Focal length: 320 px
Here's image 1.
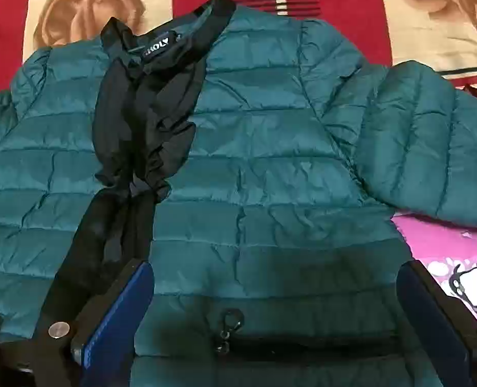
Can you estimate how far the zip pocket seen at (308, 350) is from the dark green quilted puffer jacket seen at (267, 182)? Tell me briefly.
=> About 6.0 inches, straight-line.
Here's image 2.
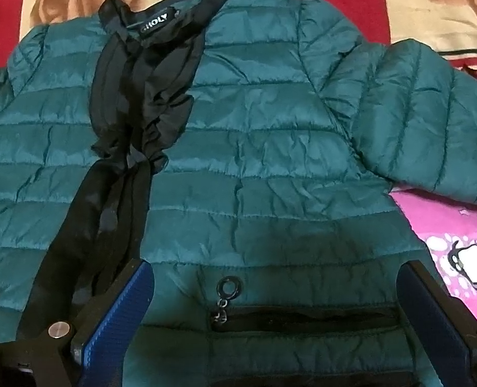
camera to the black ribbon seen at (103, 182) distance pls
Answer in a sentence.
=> It's roughly 9.6 inches from the lens.
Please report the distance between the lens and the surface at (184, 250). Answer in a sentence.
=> That's 7.8 inches.
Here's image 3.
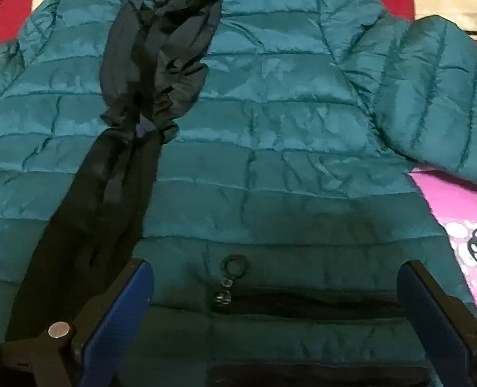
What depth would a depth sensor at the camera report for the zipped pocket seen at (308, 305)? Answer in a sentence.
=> I'd say 6.0 inches.
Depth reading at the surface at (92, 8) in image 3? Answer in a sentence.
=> I'd estimate 12.0 inches.
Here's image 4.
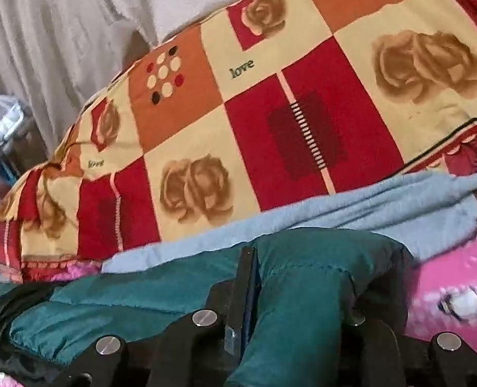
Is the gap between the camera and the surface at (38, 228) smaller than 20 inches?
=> No
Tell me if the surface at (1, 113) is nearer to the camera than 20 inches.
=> No
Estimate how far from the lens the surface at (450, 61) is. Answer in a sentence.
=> I'd say 15.9 inches.
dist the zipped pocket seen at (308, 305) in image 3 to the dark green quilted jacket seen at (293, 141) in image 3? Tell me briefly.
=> Approximately 5.5 inches.
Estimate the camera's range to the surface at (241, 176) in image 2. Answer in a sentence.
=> It's 10.4 inches away.
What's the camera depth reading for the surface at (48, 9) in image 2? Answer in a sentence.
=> I'd estimate 13.9 inches.
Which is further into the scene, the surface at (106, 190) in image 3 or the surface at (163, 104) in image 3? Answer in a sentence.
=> That would be the surface at (163, 104) in image 3.
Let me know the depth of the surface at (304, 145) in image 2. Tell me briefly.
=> 10.8 inches.
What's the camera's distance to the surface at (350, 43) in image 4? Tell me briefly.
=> Looks like 19.8 inches.
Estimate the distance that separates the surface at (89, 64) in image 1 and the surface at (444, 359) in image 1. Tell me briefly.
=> Roughly 16.5 inches.
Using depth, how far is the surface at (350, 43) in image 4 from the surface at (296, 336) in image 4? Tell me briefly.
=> Looks like 22.0 inches.
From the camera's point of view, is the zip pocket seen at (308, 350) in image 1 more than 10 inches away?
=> No
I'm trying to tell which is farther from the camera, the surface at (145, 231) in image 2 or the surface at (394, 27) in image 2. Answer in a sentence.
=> The surface at (394, 27) in image 2, it's more distant.
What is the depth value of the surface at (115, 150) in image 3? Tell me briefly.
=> 9.4 inches from the camera.
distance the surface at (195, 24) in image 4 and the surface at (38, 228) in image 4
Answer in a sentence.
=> My estimate is 27.8 inches.
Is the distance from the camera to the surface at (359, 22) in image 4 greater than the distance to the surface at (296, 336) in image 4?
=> Yes
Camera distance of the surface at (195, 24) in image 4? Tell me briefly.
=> Close to 28.8 inches.
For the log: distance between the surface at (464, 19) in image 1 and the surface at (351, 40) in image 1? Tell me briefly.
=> Roughly 6.8 inches in a straight line.
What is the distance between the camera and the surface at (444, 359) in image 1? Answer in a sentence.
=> The surface at (444, 359) in image 1 sits about 2.6 inches away.
